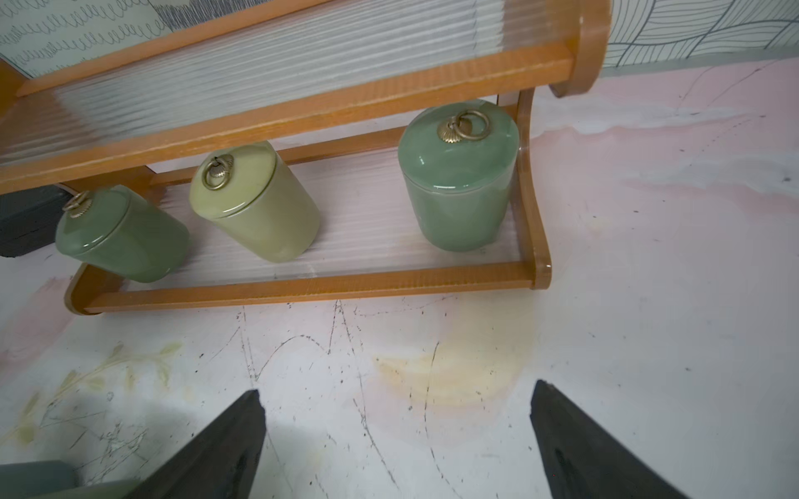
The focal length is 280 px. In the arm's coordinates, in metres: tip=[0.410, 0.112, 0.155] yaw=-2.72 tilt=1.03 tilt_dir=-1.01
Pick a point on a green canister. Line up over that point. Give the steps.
Green canister: pixel (459, 142)
Going straight down, the gripper lands at: (436, 418)
Offset right in the image ≈ 0.035 m
Offset up in the image ≈ 0.136 m
Image right, in the arm's axes = (cos(yaw), sin(yaw)) = (cos(-2.72), sin(-2.72)) = (-0.912, -0.409)
Image up, in the arm's axes = (-sin(yaw), cos(yaw)) = (0.409, -0.912)
Move = offset right × image right + offset up × image up = 0.035 × (-0.912, -0.409) + 0.136 × (0.409, -0.912) = (0.024, -0.138) m
Target = tip + move = (0.410, 0.112) + (0.024, -0.138) = (0.434, -0.026) m
Length of the move = √(0.024² + (-0.138)²) = 0.140 m
Lined up to begin with (within 0.02 m)? 0.140 ≥ 0.02, so no
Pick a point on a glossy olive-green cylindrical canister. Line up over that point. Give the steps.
Glossy olive-green cylindrical canister: pixel (115, 231)
Going straight down, the gripper lands at: (436, 418)
Offset right in the image ≈ -0.274 m
Offset up in the image ≈ 0.133 m
Image right, in the arm's axes = (cos(yaw), sin(yaw)) = (cos(-2.72), sin(-2.72)) = (-0.912, -0.409)
Image up, in the arm's axes = (-sin(yaw), cos(yaw)) = (0.409, -0.912)
Move = offset right × image right + offset up × image up = -0.274 × (-0.912, -0.409) + 0.133 × (0.409, -0.912) = (0.304, -0.009) m
Target = tip + move = (0.410, 0.112) + (0.304, -0.009) = (0.714, 0.103) m
Length of the move = √(0.304² + (-0.009)²) = 0.304 m
Lined up to begin with (within 0.02 m)? 0.304 ≥ 0.02, so no
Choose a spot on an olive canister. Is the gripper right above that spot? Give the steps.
Olive canister: pixel (248, 193)
Going straight down, the gripper lands at: (436, 418)
Offset right in the image ≈ -0.123 m
Offset up in the image ≈ 0.134 m
Image right, in the arm's axes = (cos(yaw), sin(yaw)) = (cos(-2.72), sin(-2.72)) = (-0.912, -0.409)
Image up, in the arm's axes = (-sin(yaw), cos(yaw)) = (0.409, -0.912)
Move = offset right × image right + offset up × image up = -0.123 × (-0.912, -0.409) + 0.134 × (0.409, -0.912) = (0.167, -0.072) m
Target = tip + move = (0.410, 0.112) + (0.167, -0.072) = (0.577, 0.040) m
Length of the move = √(0.167² + (-0.072)²) = 0.182 m
Lined up (within 0.02 m)? 0.182 ≥ 0.02, so no
